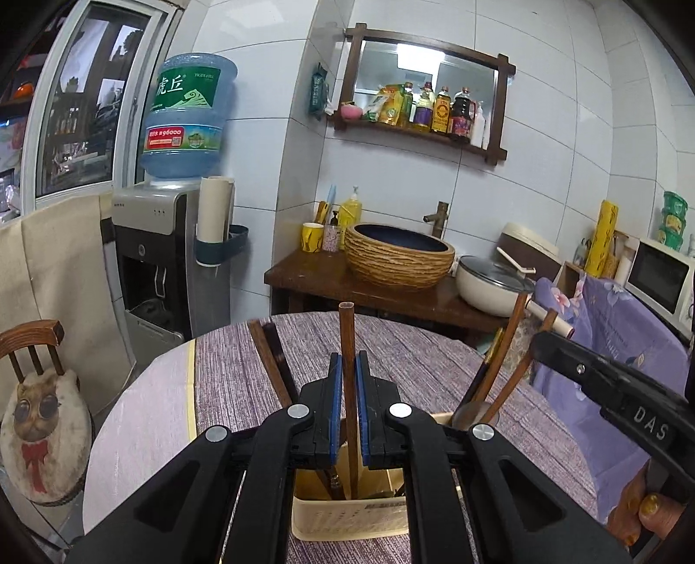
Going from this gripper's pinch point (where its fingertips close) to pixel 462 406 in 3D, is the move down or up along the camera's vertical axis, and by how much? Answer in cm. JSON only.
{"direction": "down", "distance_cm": 5.2}

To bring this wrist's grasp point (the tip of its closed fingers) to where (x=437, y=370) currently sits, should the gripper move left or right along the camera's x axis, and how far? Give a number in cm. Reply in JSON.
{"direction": "right", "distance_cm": 17.1}

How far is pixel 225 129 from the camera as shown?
2.225 feet

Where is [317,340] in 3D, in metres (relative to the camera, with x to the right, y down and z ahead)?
(-0.060, 0.096, 0.510)

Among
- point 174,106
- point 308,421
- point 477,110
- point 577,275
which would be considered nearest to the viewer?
point 308,421

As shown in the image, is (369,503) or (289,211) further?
(289,211)

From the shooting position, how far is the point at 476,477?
0.05 meters

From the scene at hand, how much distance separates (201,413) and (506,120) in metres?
1.38

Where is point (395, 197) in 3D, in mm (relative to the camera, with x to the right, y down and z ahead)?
(196, -395, 1062)

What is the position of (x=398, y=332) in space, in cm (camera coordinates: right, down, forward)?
(11.1, 9.3, 58.5)

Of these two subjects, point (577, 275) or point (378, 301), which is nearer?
point (378, 301)

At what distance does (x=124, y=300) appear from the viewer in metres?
0.67

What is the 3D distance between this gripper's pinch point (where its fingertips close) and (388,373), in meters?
0.35

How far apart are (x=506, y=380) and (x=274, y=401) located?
0.45 metres

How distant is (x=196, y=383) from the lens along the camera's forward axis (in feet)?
1.11

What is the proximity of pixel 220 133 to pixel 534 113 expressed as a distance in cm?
127.9

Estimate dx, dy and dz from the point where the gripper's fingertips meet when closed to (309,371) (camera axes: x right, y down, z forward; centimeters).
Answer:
(-6.5, 9.9, 29.7)

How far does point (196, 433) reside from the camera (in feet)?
0.87

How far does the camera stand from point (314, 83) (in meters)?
0.68

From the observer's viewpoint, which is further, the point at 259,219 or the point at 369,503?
the point at 259,219

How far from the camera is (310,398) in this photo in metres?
0.09

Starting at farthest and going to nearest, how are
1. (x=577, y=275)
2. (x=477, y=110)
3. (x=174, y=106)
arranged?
1. (x=577, y=275)
2. (x=477, y=110)
3. (x=174, y=106)

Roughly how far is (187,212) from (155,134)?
25.8cm

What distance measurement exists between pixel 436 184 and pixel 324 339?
84.4 centimetres

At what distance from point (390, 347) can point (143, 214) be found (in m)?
0.69

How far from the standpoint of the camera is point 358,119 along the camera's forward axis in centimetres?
88.6

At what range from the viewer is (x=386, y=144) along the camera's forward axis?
98.3 centimetres
